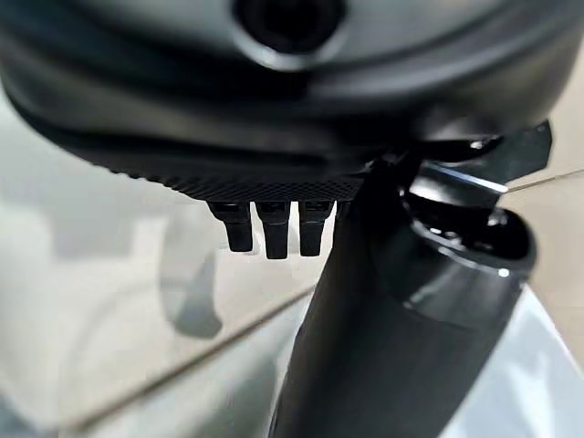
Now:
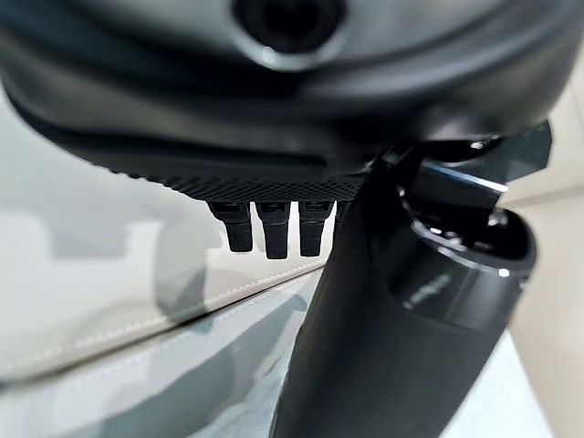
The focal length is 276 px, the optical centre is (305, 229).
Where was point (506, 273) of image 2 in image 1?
on the gripper
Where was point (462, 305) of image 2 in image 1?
on the gripper
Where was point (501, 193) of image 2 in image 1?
on the gripper
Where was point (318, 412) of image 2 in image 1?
on the gripper
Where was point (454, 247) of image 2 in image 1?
on the gripper
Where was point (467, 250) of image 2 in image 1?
on the gripper
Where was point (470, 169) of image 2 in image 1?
on the gripper
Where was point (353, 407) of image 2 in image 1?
on the gripper
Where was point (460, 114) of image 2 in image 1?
on the gripper
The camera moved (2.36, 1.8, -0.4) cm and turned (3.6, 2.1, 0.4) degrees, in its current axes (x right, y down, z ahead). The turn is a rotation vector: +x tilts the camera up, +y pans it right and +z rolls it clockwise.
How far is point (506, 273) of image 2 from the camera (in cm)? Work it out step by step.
Match in image 1: it moves with the camera, so can't triangulate
Depth ≈ 6.0 cm
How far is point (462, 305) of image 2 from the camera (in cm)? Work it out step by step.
Match in image 1: it moves with the camera, so can't triangulate
Depth ≈ 6.2 cm
